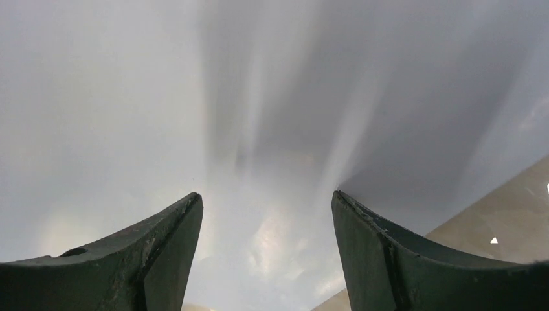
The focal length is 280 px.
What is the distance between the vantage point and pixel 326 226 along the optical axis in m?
0.162

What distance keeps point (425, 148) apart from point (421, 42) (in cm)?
4.2

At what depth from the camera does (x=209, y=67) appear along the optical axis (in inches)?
6.52

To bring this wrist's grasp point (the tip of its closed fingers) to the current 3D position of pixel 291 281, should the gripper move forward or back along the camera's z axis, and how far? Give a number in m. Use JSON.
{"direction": "forward", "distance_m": 0.053}

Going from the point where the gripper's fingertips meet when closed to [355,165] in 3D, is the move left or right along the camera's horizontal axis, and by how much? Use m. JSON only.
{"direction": "right", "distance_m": 0.043}

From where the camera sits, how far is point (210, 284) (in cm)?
28.2

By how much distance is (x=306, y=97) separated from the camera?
0.137m

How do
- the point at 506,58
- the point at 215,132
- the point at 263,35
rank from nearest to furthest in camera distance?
the point at 506,58 → the point at 263,35 → the point at 215,132

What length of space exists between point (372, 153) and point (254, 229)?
0.110 m

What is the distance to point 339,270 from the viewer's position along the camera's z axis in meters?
0.170

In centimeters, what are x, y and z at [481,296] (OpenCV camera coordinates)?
(3.6, 2.4, 4.9)

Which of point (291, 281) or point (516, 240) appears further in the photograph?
point (291, 281)

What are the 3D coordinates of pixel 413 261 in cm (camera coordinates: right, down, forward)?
(3.3, 2.5, 6.6)

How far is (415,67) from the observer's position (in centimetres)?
10.5

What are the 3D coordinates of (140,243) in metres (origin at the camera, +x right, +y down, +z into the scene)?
(-0.039, 0.025, 0.080)

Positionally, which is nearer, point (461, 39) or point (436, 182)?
point (461, 39)

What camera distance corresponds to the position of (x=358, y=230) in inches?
4.18

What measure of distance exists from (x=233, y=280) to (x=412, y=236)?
0.200 m

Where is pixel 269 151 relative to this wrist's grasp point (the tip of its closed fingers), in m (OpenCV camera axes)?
(0.001, -0.024, 0.016)

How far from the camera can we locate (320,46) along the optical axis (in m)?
0.123

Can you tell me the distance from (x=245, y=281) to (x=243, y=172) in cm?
11.2

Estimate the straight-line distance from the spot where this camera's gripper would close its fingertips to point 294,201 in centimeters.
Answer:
2.6

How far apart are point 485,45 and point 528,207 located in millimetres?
61

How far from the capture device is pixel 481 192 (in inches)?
4.30

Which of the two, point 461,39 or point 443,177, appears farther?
point 443,177

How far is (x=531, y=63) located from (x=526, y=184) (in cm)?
4.3

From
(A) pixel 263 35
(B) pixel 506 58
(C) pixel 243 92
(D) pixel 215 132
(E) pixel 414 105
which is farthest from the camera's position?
(D) pixel 215 132
